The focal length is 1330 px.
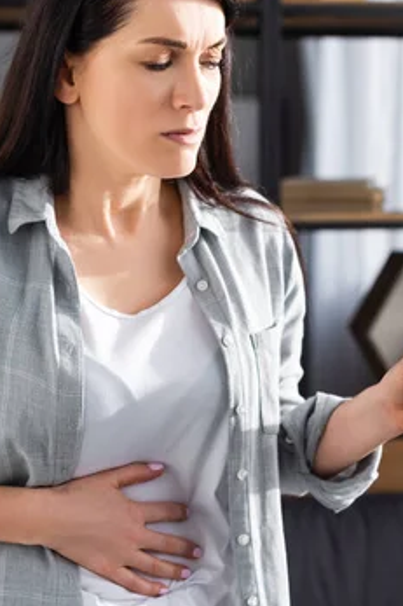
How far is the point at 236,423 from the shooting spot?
4.23 feet

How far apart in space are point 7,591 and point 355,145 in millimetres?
2541

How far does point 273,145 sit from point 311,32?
25.7 inches

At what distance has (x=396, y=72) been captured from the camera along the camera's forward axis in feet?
11.5

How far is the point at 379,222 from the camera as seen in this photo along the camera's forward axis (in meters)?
2.58

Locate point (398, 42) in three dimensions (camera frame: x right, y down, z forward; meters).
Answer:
(0.52, -0.68, 3.50)

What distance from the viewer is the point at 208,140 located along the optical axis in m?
1.42

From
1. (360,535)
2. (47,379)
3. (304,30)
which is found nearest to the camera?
(47,379)

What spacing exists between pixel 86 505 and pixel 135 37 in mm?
433

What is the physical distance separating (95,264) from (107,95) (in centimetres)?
17

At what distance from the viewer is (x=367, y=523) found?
2.47 metres

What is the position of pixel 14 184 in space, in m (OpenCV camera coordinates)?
(-0.18, -0.12, 1.30)

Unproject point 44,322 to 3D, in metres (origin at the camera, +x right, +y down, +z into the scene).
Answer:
(-0.15, 0.02, 1.24)

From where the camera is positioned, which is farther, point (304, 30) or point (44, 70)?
point (304, 30)

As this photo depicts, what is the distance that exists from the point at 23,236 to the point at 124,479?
9.9 inches

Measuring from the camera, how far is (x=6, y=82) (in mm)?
1331

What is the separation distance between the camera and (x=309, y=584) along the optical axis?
7.85 ft

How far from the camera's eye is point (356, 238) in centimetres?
354

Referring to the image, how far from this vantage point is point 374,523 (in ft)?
8.12

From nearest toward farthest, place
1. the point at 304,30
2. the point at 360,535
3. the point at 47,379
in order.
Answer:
the point at 47,379 → the point at 360,535 → the point at 304,30

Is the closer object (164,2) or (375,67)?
(164,2)

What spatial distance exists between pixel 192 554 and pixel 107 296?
26 cm

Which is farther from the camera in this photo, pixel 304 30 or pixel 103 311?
pixel 304 30
